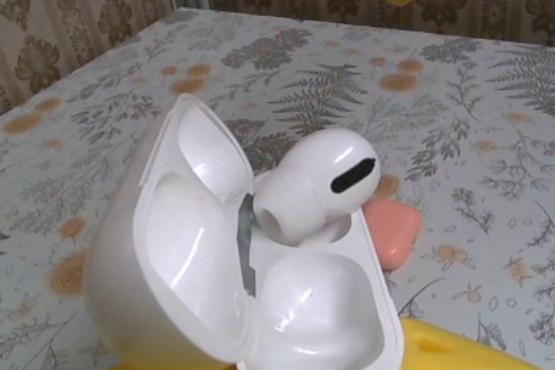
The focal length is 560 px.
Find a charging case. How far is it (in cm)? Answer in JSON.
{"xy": [187, 303], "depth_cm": 6.0}
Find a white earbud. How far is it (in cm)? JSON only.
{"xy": [327, 174], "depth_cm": 9.2}
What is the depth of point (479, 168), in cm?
46.8
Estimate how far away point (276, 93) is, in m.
0.610
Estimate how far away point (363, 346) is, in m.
0.073
